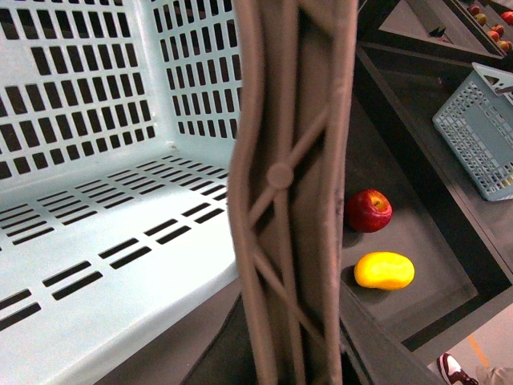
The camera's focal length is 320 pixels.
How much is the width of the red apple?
3 inches.
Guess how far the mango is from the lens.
20 inches.
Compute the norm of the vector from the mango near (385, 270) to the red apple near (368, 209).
4 inches.
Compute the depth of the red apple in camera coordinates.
22 inches.
